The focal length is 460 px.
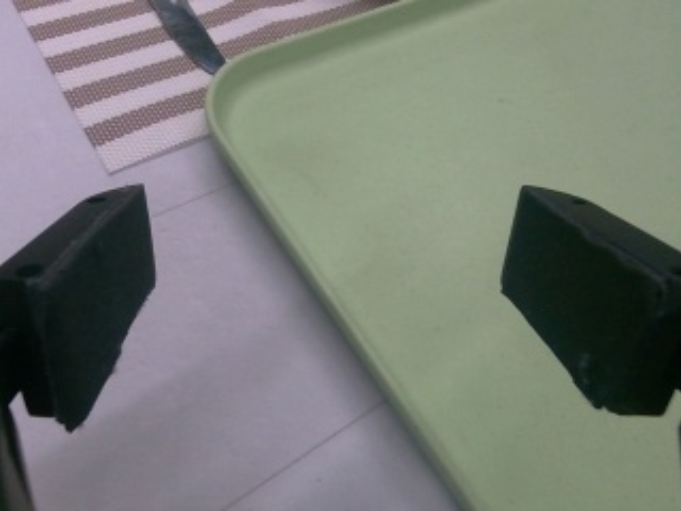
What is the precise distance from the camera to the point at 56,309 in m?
0.065

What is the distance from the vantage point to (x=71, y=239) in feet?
0.241

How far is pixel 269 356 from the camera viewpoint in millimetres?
143

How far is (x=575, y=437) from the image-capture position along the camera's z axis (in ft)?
0.472

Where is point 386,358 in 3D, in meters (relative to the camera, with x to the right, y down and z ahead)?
(0.014, 0.032, 0.144)

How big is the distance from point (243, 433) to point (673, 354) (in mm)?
103

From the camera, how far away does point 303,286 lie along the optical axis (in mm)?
155

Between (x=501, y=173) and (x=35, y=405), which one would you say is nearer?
(x=35, y=405)

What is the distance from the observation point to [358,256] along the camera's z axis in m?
0.155

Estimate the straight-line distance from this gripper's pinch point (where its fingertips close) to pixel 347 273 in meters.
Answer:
0.048

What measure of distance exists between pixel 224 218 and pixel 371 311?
61 millimetres

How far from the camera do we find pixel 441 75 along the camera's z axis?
0.678 ft

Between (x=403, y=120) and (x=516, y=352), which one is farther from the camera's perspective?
(x=403, y=120)

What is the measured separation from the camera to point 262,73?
0.188 m

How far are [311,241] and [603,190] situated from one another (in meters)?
0.119

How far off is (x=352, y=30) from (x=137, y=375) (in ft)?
0.546

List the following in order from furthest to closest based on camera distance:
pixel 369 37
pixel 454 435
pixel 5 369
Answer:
pixel 369 37
pixel 454 435
pixel 5 369

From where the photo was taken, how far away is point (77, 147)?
16.6 centimetres

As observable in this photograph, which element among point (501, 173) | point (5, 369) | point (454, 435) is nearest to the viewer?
point (5, 369)

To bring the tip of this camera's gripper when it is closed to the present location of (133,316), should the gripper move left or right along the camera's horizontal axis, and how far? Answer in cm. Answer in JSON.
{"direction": "left", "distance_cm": 3.7}

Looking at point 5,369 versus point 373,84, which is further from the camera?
point 373,84

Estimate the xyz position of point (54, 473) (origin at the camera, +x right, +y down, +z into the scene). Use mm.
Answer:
(-76, 58, 115)

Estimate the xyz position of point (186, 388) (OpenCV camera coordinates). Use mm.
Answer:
(-46, 39, 133)

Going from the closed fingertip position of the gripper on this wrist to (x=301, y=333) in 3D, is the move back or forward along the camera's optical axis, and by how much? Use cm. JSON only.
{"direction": "forward", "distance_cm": 4.0}

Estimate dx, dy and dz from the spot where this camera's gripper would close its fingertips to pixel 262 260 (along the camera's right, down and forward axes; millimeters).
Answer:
(-22, 6, 50)

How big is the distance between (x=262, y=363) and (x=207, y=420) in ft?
0.076

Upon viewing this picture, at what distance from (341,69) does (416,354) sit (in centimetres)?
12.3
